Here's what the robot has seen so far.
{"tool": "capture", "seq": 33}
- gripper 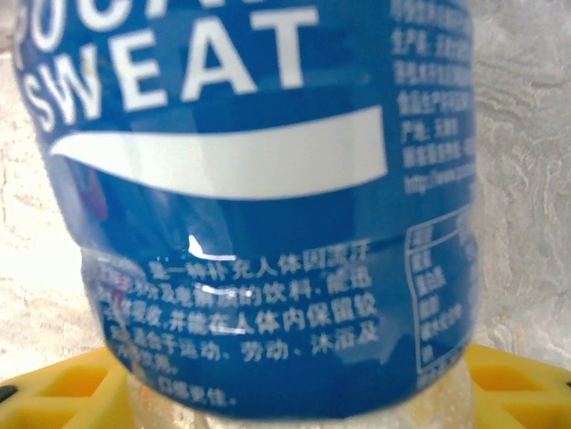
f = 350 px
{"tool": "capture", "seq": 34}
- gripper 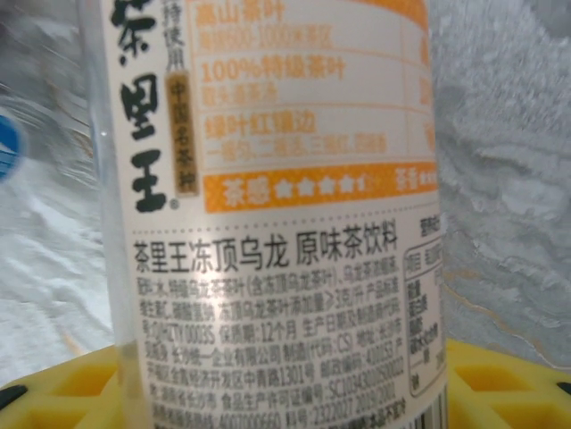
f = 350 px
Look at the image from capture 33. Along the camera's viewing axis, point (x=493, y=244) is 9.7 cm out.
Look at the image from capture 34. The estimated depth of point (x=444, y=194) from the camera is 13.5 cm.
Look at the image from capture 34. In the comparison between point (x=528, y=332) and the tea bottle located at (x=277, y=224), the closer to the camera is the tea bottle located at (x=277, y=224).
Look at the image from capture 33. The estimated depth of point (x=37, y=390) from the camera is 6.3 cm.
